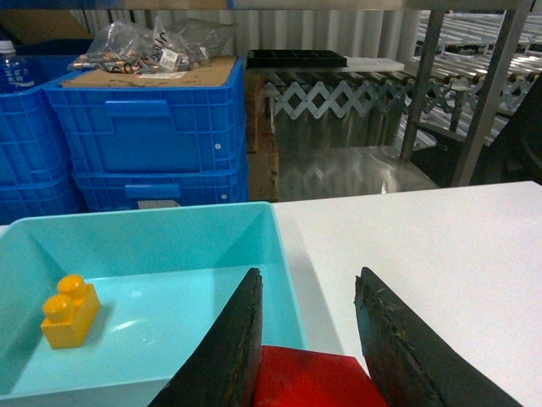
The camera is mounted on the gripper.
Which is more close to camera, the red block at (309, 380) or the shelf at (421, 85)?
The red block
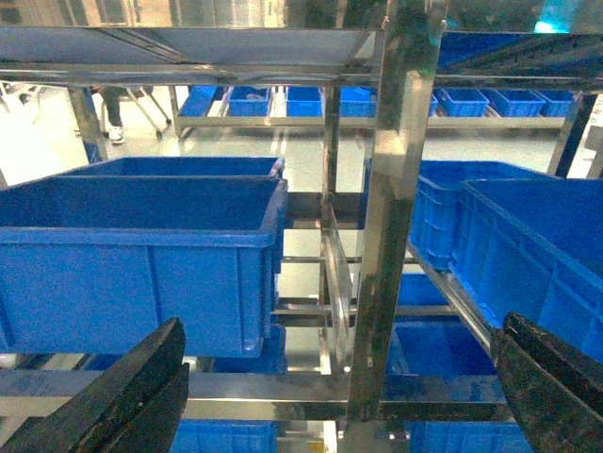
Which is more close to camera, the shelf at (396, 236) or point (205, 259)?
The shelf at (396, 236)
